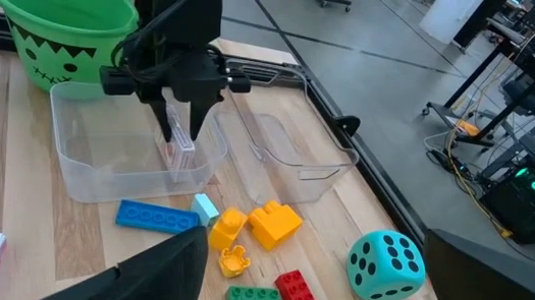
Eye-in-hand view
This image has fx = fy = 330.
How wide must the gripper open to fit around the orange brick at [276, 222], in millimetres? 68 millimetres.
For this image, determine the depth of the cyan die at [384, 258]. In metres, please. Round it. 0.45 metres.
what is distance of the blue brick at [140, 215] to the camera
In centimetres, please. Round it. 41 centimetres.
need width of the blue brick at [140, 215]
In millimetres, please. 34 millimetres.
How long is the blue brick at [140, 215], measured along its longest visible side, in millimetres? 97 millimetres.
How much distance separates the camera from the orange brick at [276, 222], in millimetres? 477 millimetres.
